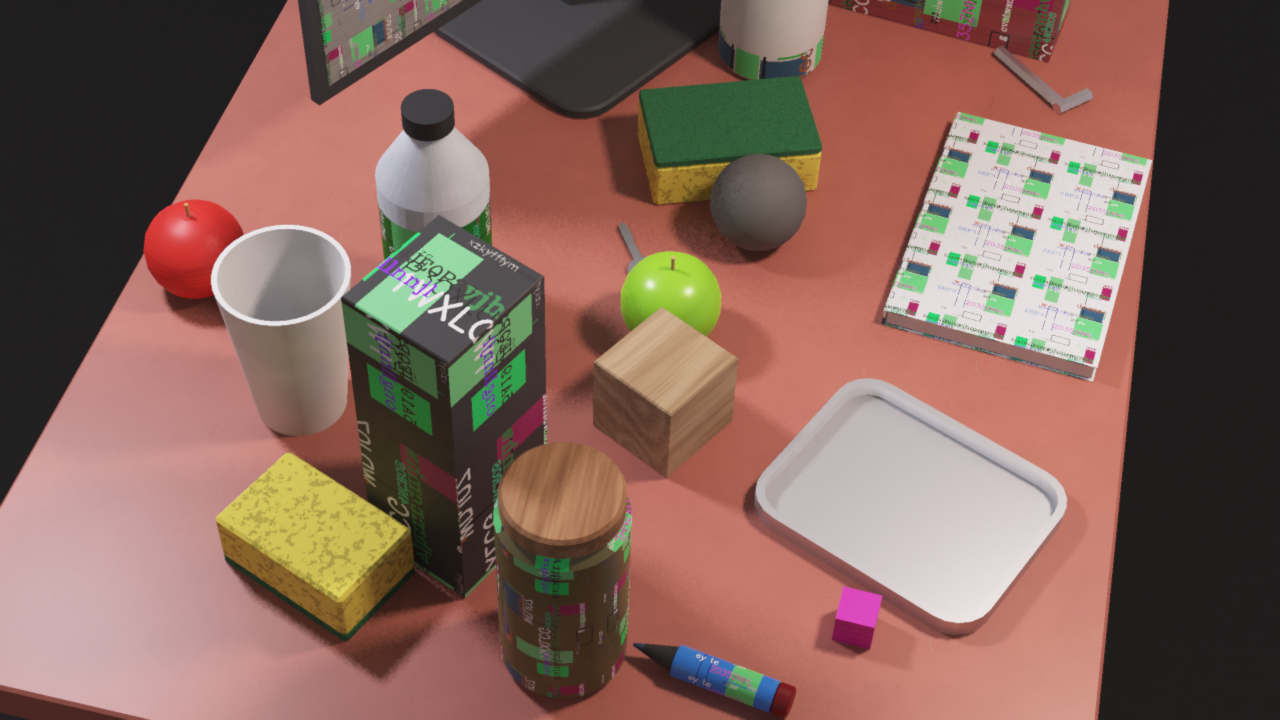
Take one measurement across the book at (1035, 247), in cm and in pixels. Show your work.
Actual span ≈ 13.4 cm
Endpoints: (919, 216), (1122, 271)
Apparent span = √((1122 − 919)² + (271 − 216)²) = 210 px
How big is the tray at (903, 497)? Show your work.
Actual span ≈ 15.5 cm
Endpoints: (799, 433), (1024, 572)
Apparent span = √((1024 − 799)² + (572 − 433)²) = 264 px
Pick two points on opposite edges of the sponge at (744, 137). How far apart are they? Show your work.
Actual span ≈ 11.7 cm
Endpoints: (641, 147), (817, 131)
Apparent span = √((817 − 641)² + (147 − 131)²) = 177 px
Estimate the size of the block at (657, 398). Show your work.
Actual span ≈ 8.2 cm
Endpoints: (623, 446), (703, 335)
Apparent span = √((703 − 623)² + (446 − 335)²) = 137 px
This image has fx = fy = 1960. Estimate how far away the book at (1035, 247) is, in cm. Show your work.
Distance from the camera = focal length × actual span / apparent span = 1960 × 13.4 / 210 = 125.1 cm
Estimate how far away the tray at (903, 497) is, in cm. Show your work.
Distance from the camera = focal length × actual span / apparent span = 1960 × 15.5 / 264 = 115.1 cm
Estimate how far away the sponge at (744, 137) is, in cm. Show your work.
Distance from the camera = focal length × actual span / apparent span = 1960 × 11.7 / 177 = 129.6 cm
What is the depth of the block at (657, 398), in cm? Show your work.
Distance from the camera = focal length × actual span / apparent span = 1960 × 8.2 / 137 = 117.3 cm
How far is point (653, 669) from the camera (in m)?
1.064
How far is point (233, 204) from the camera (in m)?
1.288
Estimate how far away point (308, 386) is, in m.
1.124
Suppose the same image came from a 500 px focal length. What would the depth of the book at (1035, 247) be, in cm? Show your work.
Distance from the camera = focal length × actual span / apparent span = 500 × 13.4 / 210 = 31.9 cm
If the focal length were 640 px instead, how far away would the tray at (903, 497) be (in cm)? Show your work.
Distance from the camera = focal length × actual span / apparent span = 640 × 15.5 / 264 = 37.6 cm
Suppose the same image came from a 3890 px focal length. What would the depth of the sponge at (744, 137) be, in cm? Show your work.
Distance from the camera = focal length × actual span / apparent span = 3890 × 11.7 / 177 = 257.1 cm
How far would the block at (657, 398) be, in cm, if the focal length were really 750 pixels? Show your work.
Distance from the camera = focal length × actual span / apparent span = 750 × 8.2 / 137 = 44.9 cm
